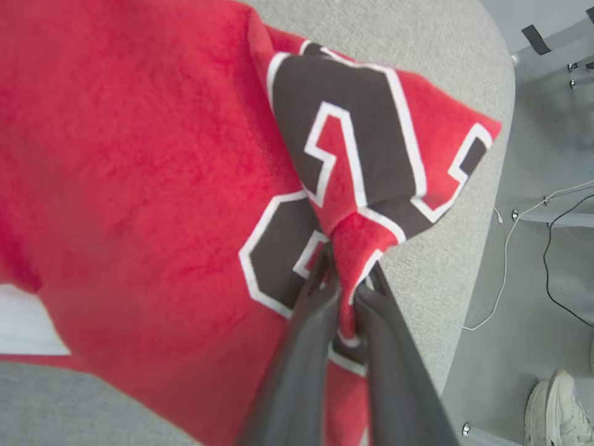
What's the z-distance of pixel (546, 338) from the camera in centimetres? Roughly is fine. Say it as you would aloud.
One hundred two centimetres.
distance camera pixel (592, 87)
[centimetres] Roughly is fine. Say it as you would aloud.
One hundred twenty-six centimetres.
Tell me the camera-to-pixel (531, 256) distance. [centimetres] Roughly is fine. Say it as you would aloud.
One hundred centimetres.
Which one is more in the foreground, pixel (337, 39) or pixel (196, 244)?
Pixel (196, 244).
